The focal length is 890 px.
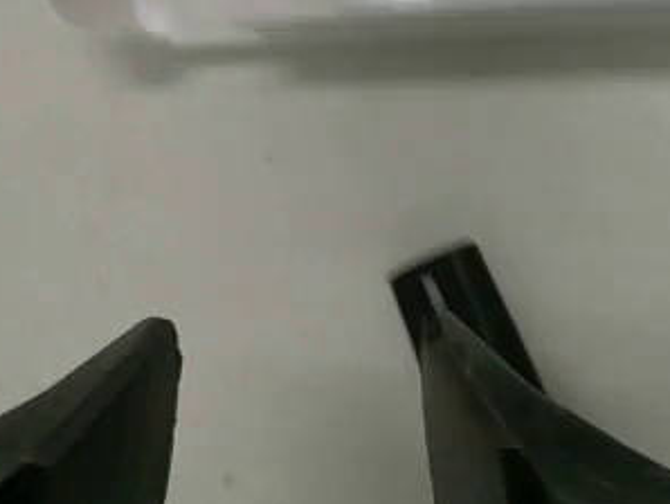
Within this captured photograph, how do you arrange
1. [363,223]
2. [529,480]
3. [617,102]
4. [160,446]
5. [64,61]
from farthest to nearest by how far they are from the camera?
[64,61], [363,223], [617,102], [160,446], [529,480]

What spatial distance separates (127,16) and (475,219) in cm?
12.0

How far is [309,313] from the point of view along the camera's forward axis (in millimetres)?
240

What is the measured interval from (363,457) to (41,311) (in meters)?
0.12

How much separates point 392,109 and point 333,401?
78mm

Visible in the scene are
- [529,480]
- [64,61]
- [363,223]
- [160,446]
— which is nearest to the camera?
[529,480]

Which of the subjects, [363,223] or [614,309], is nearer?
[614,309]

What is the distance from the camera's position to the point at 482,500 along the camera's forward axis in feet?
0.30

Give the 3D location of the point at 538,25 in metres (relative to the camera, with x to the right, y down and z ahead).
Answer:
(0.048, -0.053, 0.206)

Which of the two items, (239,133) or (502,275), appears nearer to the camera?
(502,275)

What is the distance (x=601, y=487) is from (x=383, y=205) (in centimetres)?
15.5

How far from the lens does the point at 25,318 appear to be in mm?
284

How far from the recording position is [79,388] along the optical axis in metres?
0.11

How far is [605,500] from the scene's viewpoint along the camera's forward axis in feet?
0.24

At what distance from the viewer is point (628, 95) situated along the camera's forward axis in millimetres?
200

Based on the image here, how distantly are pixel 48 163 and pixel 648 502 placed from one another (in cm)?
24.0

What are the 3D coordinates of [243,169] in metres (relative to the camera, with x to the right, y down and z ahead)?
(-0.025, -0.023, 0.245)

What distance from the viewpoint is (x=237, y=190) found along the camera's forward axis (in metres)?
0.25

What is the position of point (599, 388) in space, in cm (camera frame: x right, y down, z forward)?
(6.1, 3.1, 20.8)

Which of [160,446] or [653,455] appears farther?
[653,455]

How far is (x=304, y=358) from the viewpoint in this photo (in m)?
0.24

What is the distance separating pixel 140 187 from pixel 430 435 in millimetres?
149

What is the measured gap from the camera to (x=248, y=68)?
0.24 metres
